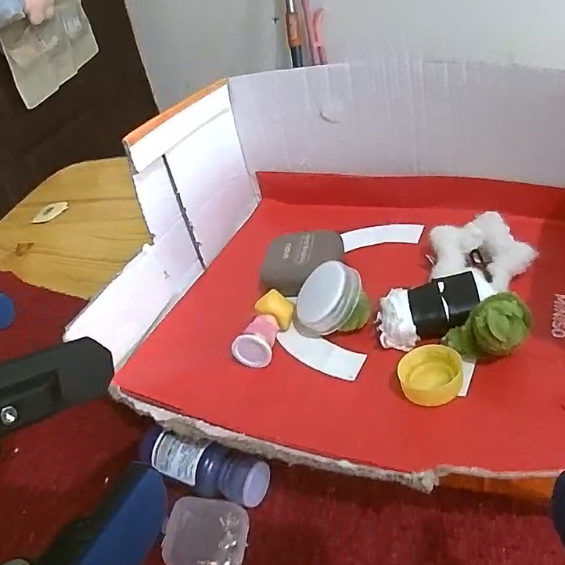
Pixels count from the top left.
Operator: Which is safer from a crop that removes the top part of the photo, the dark blue bottle at (211, 464) or the black-and-white roll?
Options: the black-and-white roll | the dark blue bottle
Robot: the dark blue bottle
Operator: Which direction, left or right, would the black-and-white roll need to go to end up on the other side of the dark blue bottle at (211, 464) as seen by the camera?
Options: left | right
Robot: left
Operator: In a copy of this image mirrored left-to-right, is the dark blue bottle at (211, 464) to the left or right of the green plush?
Options: left | right
Robot: right
Operator: If each half of the frame held a separate inventory, which half's inventory, left or right, would be missing the yellow cap at (433, 376)?
Options: left | right
Robot: left
